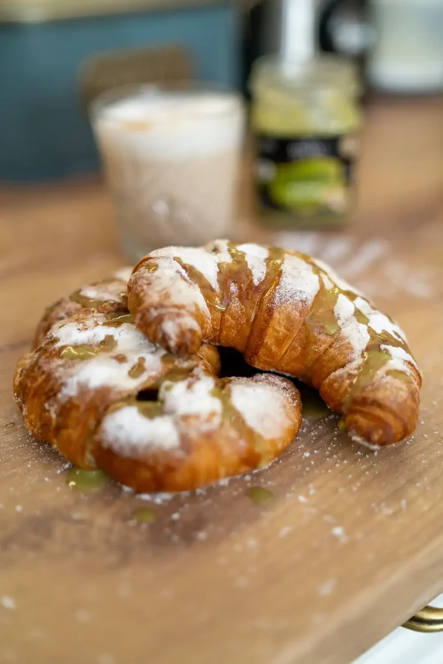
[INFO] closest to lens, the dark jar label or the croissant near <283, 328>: the croissant
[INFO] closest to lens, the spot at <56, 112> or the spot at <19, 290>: the spot at <19, 290>
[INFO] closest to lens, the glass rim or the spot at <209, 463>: the spot at <209, 463>
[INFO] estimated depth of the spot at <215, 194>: 21.5 inches
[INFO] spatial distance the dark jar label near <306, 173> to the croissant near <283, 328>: 7.4 inches
